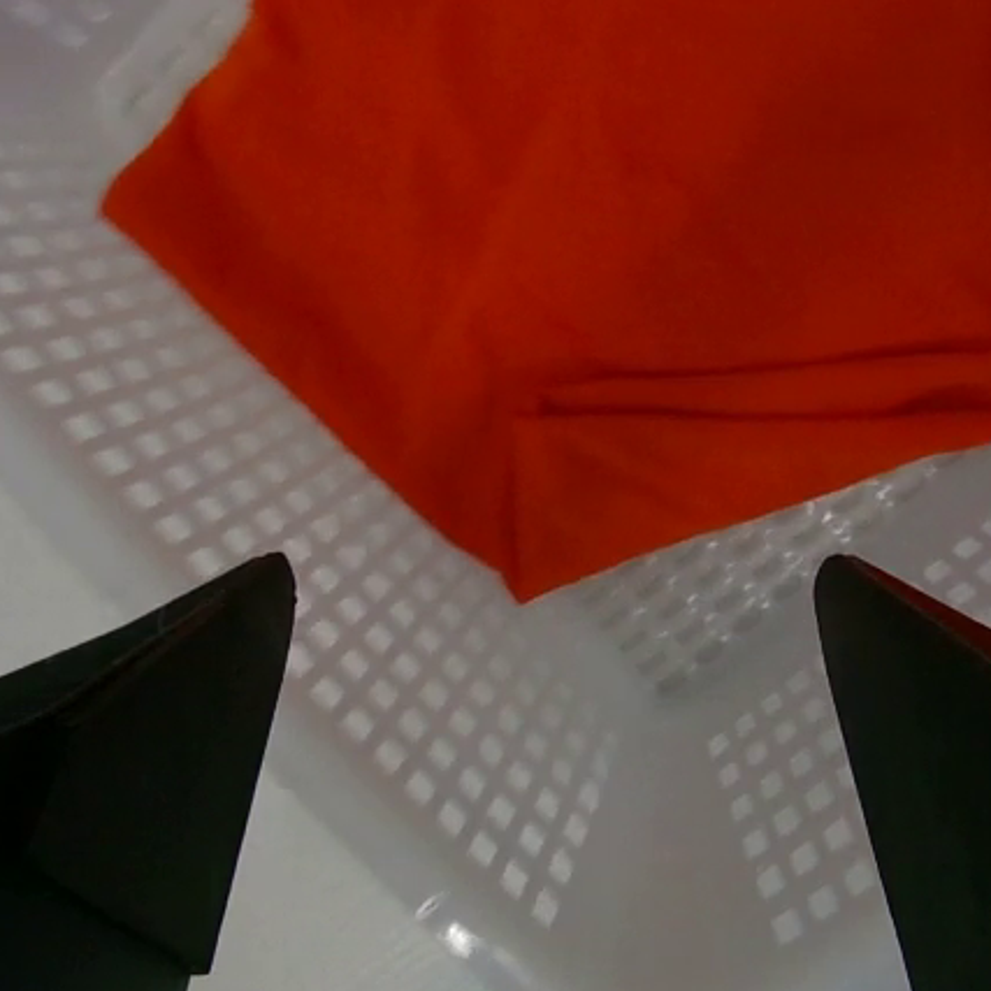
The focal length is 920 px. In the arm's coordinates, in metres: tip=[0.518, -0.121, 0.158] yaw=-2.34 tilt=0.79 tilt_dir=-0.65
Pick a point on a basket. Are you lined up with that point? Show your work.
Basket: pixel (597, 780)
Where the gripper would land, going straight down: (602, 498)
Error right in the picture ≈ 0.001 m
Error up in the picture ≈ -0.079 m
Picture right, in the arm's axes = (cos(yaw), sin(yaw)) = (cos(-2.34), sin(-2.34)) = (-0.696, -0.718)
Picture up, in the arm's axes = (-sin(yaw), cos(yaw)) = (0.718, -0.696)
Move = error right × picture right + error up × picture up = 0.001 × (-0.696, -0.718) + (-0.079) × (0.718, -0.696) = (-0.057, 0.054) m
New position = tip + move = (0.518, -0.121) + (-0.057, 0.054) = (0.461, -0.067) m
Length of the move = √((-0.057)² + 0.054²) = 0.079 m
Lined up (within 0.02 m)? 0.079 ≥ 0.02, so no
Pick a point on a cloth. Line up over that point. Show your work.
Cloth: pixel (648, 221)
Where the gripper would land, going straight down: (602, 498)
Error right in the picture ≈ 0.013 m
Error up in the picture ≈ 0.075 m
Picture right, in the arm's axes = (cos(yaw), sin(yaw)) = (cos(-2.34), sin(-2.34)) = (-0.696, -0.718)
Picture up, in the arm's axes = (-sin(yaw), cos(yaw)) = (0.718, -0.696)
Move = error right × picture right + error up × picture up = 0.013 × (-0.696, -0.718) + 0.075 × (0.718, -0.696) = (0.045, -0.062) m
New position = tip + move = (0.518, -0.121) + (0.045, -0.062) = (0.563, -0.183) m
Length of the move = √(0.045² + (-0.062)²) = 0.077 m
Lined up before moving (within 0.02 m)? 0.077 ≥ 0.02, so no
